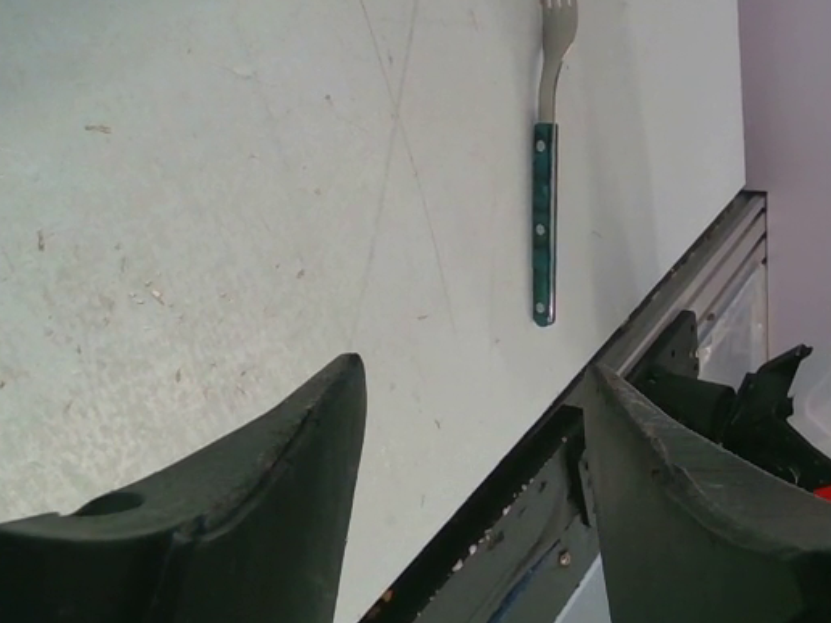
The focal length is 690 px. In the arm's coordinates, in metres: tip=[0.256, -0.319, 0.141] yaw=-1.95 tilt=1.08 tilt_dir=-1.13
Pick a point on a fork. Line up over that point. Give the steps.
Fork: pixel (541, 198)
Going straight down, the gripper lands at: (161, 309)
Offset right in the picture ≈ 0.217 m
Offset up in the picture ≈ 0.030 m
Picture right, in the arm's axes = (cos(yaw), sin(yaw)) = (cos(-1.95), sin(-1.95)) = (-0.370, -0.929)
Picture up, in the arm's axes = (-sin(yaw), cos(yaw)) = (0.929, -0.370)
Move = offset right × picture right + offset up × picture up = 0.217 × (-0.370, -0.929) + 0.030 × (0.929, -0.370) = (-0.052, -0.213) m
New position = tip + move = (0.256, -0.319) + (-0.052, -0.213) = (0.204, -0.532) m
Length of the move = √((-0.052)² + (-0.213)²) = 0.219 m
Lined up before the move (within 0.02 m)? 0.219 ≥ 0.02, so no
